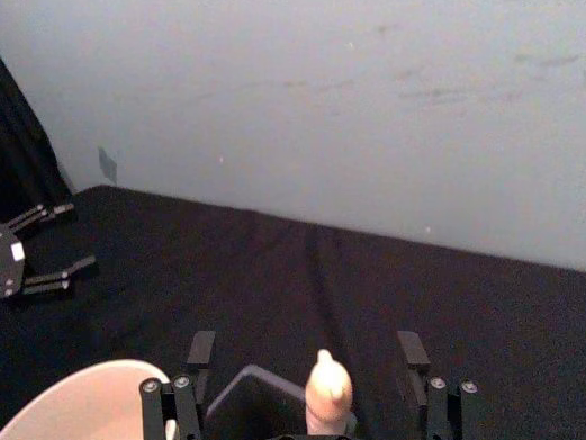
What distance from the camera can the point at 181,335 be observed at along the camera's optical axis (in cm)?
43.4

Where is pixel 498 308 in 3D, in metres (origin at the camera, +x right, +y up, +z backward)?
(0.168, -0.073, -0.366)

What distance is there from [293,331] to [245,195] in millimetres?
262

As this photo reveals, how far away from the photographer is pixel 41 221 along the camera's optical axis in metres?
0.411

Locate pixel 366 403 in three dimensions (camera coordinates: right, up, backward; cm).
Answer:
(5.3, -13.3, -32.5)

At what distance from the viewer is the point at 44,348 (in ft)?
1.540

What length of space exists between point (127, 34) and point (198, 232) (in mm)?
280

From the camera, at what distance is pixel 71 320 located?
503mm

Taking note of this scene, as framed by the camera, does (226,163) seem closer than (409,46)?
No

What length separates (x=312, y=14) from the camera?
40.0 centimetres

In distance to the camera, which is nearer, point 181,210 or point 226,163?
point 226,163

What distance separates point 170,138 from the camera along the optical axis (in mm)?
651

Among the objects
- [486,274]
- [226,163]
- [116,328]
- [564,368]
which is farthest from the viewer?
[226,163]

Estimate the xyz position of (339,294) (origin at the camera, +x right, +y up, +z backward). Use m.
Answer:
(0.044, -0.071, -0.429)

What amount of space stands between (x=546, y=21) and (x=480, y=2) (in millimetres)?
46

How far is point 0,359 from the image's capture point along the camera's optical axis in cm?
47.0

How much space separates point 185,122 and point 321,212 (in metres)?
0.232

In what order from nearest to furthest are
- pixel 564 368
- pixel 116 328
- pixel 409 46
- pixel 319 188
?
pixel 564 368 < pixel 409 46 < pixel 116 328 < pixel 319 188

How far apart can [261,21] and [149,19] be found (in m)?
0.180

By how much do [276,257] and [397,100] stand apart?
21.7 centimetres

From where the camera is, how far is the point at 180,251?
57.4 centimetres

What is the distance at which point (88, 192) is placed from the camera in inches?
33.37

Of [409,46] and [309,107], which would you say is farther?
[309,107]
